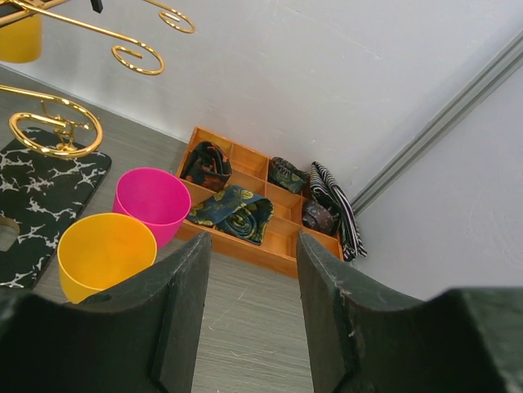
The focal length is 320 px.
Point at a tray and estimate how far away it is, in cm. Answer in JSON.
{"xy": [274, 254], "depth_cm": 54.7}
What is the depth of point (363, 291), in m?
0.078
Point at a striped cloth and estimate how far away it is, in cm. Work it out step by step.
Location: (325, 190)
Edge pixels: (313, 163), (358, 255)
Size in pixels = sqrt((358 - 313)^2 + (255 - 163)^2) = 102 px
Actual size ≈ 22.5 cm
Depth = focal length * actual size / size in pixels = 320 * 22.5 / 102 = 70.6 cm
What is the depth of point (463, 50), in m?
0.569
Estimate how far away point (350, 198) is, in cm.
83.2
